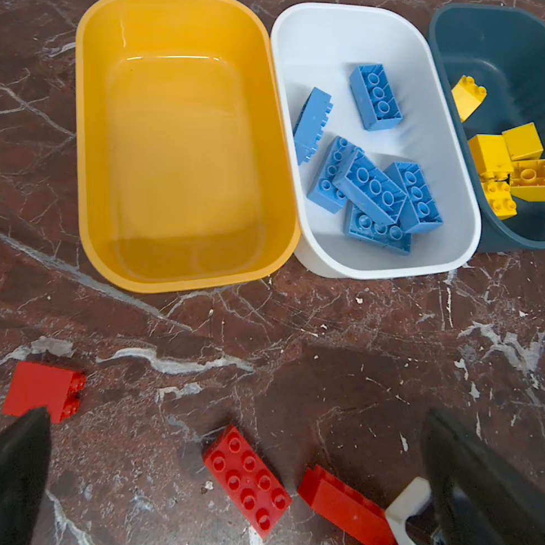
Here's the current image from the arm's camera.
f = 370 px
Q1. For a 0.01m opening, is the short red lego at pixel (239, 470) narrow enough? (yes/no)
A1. no

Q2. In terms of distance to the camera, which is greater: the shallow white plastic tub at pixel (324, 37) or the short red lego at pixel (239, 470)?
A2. the shallow white plastic tub

